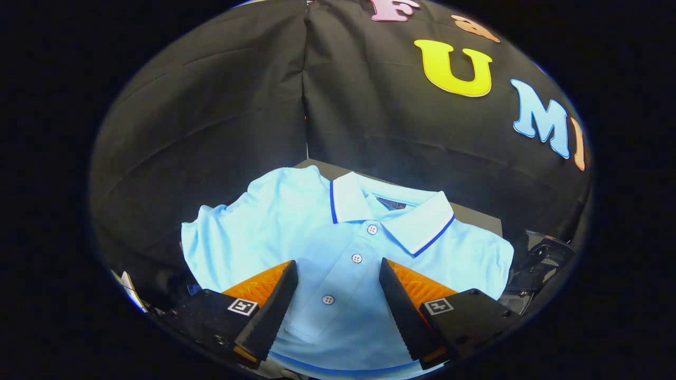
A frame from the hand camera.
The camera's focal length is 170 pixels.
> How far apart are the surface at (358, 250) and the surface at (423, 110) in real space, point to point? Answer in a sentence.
Between the surface at (358, 250) and the surface at (423, 110), the distance is 67.2 cm.
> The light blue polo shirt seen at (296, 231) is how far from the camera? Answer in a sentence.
The camera sees the light blue polo shirt seen at (296, 231) at a depth of 17.7 cm.
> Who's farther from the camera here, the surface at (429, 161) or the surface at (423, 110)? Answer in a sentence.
Of the surface at (429, 161) and the surface at (423, 110), the one farther from the camera is the surface at (429, 161).
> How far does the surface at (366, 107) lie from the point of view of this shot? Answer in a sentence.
In this image, the depth of the surface at (366, 107) is roughly 63.0 cm.
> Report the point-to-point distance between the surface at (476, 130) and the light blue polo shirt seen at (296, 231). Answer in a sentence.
The surface at (476, 130) and the light blue polo shirt seen at (296, 231) sit about 72.4 cm from each other.
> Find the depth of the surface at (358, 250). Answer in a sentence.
Looking through the camera, the surface at (358, 250) is about 15.2 cm away.
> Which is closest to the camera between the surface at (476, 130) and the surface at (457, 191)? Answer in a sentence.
Between the surface at (476, 130) and the surface at (457, 191), the lens is nearest to the surface at (476, 130).
